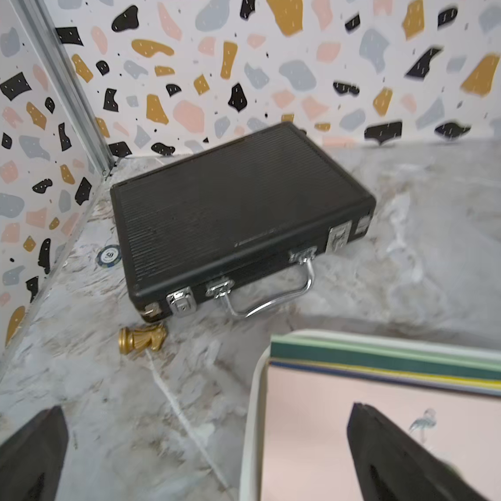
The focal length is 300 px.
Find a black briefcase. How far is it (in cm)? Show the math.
Position in the image: (234, 214)
Edge pixels: (124, 271), (359, 184)
Size in pixels = sqrt((359 - 124)^2 + (271 - 184)^2) = 251 px
Physical size: about 29.1 cm
Depth = focal length * physical size / size in pixels = 300 * 29.1 / 251 = 34.8 cm
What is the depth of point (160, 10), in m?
0.422
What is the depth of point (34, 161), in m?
0.484
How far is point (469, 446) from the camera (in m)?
0.206
